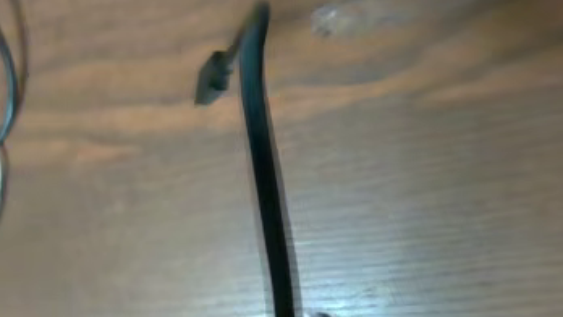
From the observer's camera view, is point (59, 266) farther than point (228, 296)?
Yes

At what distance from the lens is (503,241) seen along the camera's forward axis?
0.218 meters

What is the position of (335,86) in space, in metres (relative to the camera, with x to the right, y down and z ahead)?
(0.024, -0.032, 0.236)

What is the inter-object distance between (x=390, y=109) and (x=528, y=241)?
0.079m

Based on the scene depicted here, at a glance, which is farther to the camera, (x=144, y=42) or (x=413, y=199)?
(x=144, y=42)

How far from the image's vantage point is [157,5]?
0.849 feet

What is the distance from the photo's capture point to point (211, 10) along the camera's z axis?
251 millimetres

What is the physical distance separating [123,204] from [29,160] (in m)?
0.062

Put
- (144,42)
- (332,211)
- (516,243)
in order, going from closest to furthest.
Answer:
(516,243) → (332,211) → (144,42)

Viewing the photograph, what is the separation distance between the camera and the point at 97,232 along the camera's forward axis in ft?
0.897

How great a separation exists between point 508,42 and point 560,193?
6.5 centimetres

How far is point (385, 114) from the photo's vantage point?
230mm

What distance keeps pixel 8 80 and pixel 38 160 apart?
0.047 m

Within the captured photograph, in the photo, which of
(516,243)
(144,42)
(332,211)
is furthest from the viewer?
(144,42)

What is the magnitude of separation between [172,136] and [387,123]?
0.104 metres

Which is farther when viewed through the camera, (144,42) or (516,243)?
(144,42)

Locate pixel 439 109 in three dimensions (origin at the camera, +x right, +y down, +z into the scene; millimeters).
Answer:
(67, -21, 224)

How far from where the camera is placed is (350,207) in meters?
0.236

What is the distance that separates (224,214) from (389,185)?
3.13 inches

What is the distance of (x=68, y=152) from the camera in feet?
0.907

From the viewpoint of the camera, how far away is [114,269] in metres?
0.272

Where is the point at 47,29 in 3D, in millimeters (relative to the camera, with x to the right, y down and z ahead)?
(-123, -68, 278)

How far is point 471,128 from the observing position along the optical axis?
22.0 centimetres
